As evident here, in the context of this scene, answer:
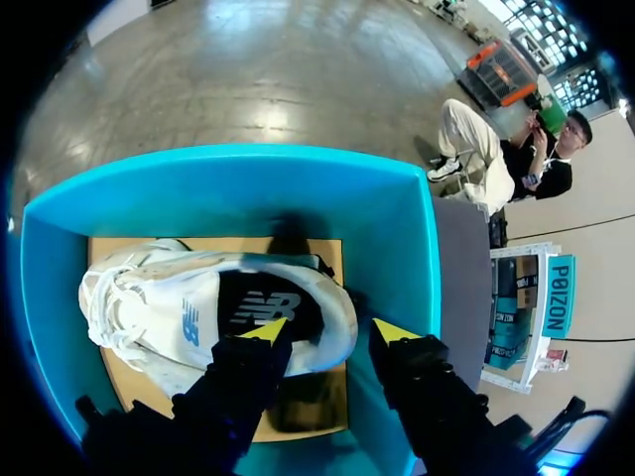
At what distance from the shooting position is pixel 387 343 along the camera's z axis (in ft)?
0.280

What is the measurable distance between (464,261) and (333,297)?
29.7 cm

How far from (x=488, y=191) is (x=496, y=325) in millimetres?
771

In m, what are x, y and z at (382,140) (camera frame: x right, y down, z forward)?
(0.343, -0.696, 1.250)

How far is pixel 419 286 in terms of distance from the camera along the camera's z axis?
10.9cm

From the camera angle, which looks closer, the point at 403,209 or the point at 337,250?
the point at 403,209

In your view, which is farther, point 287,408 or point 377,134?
point 377,134

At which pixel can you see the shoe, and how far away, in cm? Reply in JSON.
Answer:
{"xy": [190, 308], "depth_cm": 9.6}

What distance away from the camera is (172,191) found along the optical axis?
3.64 inches

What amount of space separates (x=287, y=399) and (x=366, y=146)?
51.98 inches

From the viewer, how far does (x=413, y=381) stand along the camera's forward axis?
0.061 meters

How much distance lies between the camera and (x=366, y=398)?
0.542ft

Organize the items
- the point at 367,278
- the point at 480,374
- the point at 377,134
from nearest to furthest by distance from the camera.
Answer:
the point at 367,278 < the point at 480,374 < the point at 377,134

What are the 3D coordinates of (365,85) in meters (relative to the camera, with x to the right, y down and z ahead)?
(0.274, -1.268, 1.304)

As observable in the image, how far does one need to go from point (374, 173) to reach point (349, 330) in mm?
82

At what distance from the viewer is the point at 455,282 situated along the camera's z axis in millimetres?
290

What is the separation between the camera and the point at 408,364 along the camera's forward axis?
6.9 centimetres

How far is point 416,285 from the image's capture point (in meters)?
0.111
